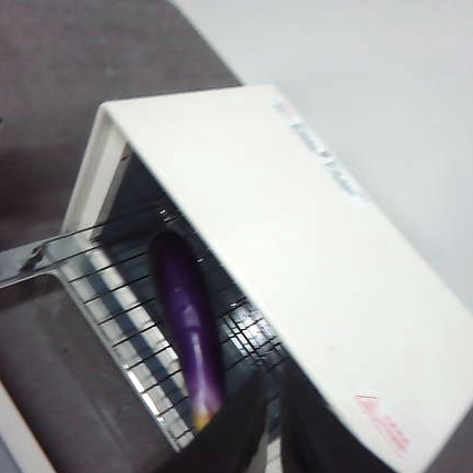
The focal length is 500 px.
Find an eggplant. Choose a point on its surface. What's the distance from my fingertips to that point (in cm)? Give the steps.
Where the fingertips would meet: pixel (275, 384), depth: about 12.3 cm
Eggplant: pixel (180, 285), depth: about 43.0 cm
Forward = object depth - fingertip depth = 43.0 - 12.3 = 30.7 cm
Right of the fingertips: about -8.0 cm
Down from the fingertips: about -1.2 cm
Total distance = sqrt(forward^2 + right^2 + down^2) = sqrt(30.7^2 + (-8.0)^2 + (-1.2)^2) = 31.7 cm
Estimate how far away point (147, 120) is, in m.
0.408
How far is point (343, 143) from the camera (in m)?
0.795
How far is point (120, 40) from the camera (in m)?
0.796
